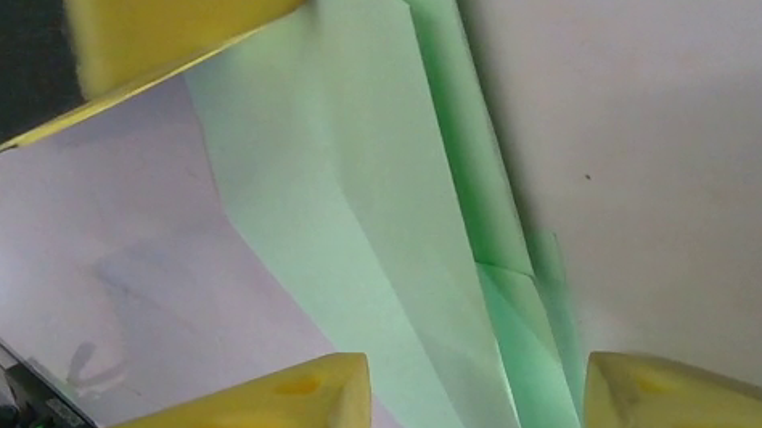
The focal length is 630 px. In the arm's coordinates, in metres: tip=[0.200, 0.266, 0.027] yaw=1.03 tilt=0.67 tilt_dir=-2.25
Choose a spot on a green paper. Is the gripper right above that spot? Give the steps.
Green paper: at (531, 359)
Going straight down, the gripper lands at: (536, 333)
Error right in the image ≈ -0.001 m
Error up in the image ≈ -0.005 m
Image right, in the arm's axes = (cos(yaw), sin(yaw)) = (cos(1.03), sin(1.03)) = (0.515, 0.857)
Image up, in the arm's axes = (-sin(yaw), cos(yaw)) = (-0.857, 0.515)
Move = error right × image right + error up × image up = -0.001 × (0.515, 0.857) + (-0.005) × (-0.857, 0.515) = (0.004, -0.003) m
Goal = tip + move = (0.200, 0.266) + (0.004, -0.003) = (0.204, 0.263) m
Length of the move = √(0.004² + (-0.003)²) = 0.005 m
Lined up (within 0.02 m)? 0.005 < 0.02, so yes
